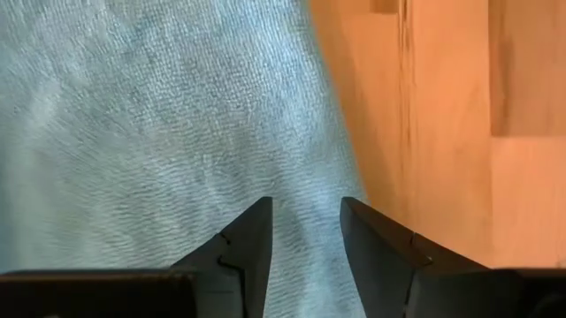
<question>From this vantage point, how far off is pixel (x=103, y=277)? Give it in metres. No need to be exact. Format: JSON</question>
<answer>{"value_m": 0.03}</answer>
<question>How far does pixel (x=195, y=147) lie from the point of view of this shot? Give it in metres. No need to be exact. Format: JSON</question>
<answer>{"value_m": 0.12}</answer>
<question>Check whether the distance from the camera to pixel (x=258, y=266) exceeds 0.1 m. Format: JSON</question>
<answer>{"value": false}</answer>
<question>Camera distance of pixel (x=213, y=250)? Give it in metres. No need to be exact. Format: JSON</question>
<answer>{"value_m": 0.06}</answer>
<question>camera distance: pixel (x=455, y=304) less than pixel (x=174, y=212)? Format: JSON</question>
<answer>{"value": true}</answer>
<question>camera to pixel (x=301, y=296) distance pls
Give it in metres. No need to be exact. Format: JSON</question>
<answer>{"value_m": 0.12}</answer>
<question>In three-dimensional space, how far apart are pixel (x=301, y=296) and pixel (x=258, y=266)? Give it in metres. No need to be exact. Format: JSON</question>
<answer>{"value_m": 0.06}</answer>
